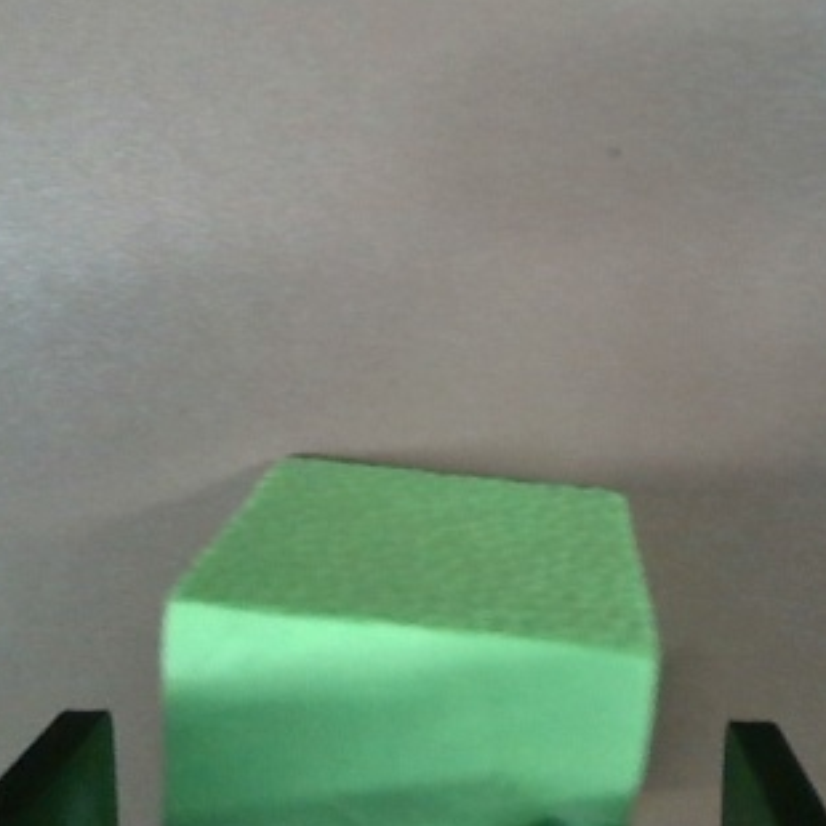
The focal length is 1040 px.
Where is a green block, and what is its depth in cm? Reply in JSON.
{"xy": [409, 656], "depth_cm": 12.5}
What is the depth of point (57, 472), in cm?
18.5
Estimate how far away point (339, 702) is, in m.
0.13
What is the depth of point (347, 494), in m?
0.17
